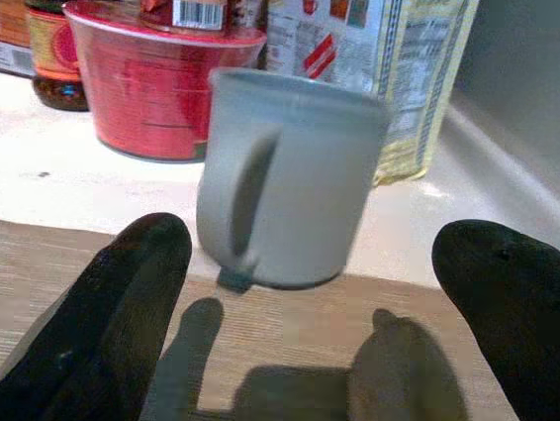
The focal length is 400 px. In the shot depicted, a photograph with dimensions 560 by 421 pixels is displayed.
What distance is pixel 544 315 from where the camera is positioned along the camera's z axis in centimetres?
6.8

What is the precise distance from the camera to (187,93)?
245mm

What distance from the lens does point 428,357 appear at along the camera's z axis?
0.16 metres

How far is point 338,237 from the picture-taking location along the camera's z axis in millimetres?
174

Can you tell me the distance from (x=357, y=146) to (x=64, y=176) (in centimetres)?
17.9

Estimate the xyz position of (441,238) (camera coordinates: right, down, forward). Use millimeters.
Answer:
(40, 7, 99)

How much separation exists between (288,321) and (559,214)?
0.580 feet

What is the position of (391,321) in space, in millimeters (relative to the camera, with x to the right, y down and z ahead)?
(48, 48, 174)

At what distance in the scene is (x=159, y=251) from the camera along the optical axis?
0.08 meters

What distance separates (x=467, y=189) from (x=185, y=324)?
243 millimetres

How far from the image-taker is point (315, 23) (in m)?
0.27

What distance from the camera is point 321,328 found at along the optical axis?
0.542 feet

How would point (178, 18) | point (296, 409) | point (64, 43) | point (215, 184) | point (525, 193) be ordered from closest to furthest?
1. point (296, 409)
2. point (215, 184)
3. point (178, 18)
4. point (525, 193)
5. point (64, 43)

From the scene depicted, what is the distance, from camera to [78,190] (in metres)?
0.23

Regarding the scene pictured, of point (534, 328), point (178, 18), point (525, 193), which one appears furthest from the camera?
point (525, 193)

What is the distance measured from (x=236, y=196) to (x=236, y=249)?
0.02m

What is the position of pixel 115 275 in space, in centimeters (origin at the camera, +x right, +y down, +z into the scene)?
(-2.9, 1.2, 7.1)

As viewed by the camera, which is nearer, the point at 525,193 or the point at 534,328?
the point at 534,328

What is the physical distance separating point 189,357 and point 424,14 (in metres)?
0.23

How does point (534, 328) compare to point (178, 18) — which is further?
point (178, 18)

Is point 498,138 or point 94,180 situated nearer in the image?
point 94,180

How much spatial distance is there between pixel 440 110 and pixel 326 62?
9.2cm

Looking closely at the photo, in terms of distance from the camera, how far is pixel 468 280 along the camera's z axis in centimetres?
8.9
